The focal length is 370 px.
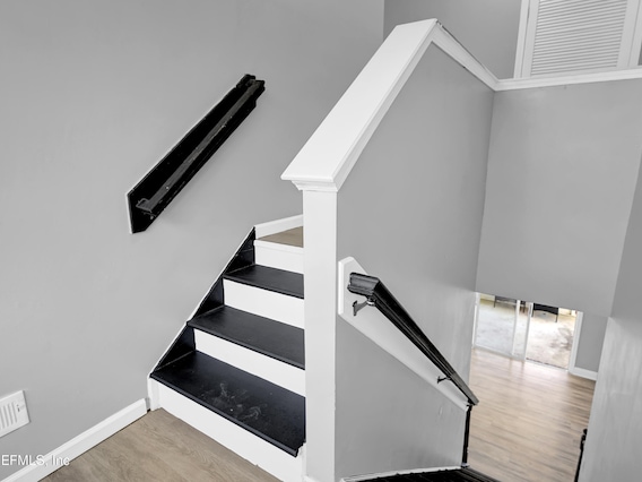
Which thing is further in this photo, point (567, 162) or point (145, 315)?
point (567, 162)

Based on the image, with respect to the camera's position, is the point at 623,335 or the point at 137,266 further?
the point at 623,335

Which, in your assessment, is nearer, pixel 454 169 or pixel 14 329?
pixel 14 329

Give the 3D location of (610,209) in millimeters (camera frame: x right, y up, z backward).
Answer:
(1847, 198, -2423)

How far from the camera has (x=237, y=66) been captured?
200 centimetres

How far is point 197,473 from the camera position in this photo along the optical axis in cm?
143

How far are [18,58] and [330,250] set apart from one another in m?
1.21

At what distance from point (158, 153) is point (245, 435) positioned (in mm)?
1275

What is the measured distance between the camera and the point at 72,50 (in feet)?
4.31

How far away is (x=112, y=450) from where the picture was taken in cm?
150

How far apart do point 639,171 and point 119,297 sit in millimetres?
2929

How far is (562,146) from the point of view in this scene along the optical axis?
2.51m

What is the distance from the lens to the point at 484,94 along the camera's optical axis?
237 centimetres

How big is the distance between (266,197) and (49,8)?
135cm

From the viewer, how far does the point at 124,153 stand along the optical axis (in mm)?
1534

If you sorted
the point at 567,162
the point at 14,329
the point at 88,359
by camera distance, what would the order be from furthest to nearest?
the point at 567,162
the point at 88,359
the point at 14,329

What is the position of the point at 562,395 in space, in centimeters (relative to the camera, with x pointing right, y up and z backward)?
(413, -264, -647)

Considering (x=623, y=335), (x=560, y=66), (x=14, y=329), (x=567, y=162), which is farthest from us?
(x=560, y=66)

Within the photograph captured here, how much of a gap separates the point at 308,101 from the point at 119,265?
1642mm

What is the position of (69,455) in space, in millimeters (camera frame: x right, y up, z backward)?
(-1005, -855, -1441)

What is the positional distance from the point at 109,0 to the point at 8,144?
2.22 ft

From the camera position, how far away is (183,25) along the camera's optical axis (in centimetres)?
168

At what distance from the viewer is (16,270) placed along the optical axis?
1.25 m
